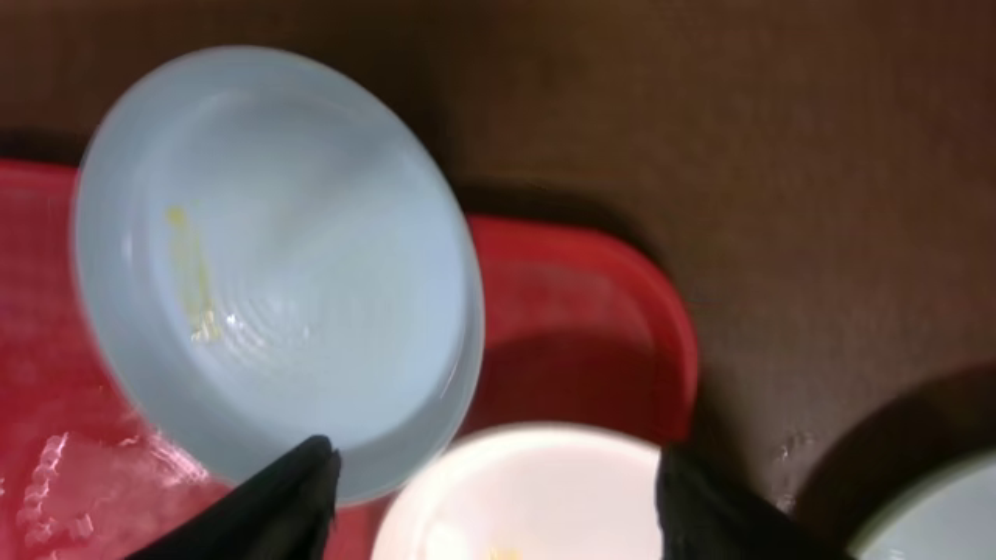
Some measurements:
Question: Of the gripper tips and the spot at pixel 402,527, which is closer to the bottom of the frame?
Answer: the spot at pixel 402,527

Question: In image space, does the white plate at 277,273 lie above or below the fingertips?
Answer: above

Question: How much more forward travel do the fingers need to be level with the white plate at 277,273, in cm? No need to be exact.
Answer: 13cm

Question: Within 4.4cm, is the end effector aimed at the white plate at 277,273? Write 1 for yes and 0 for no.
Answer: 0

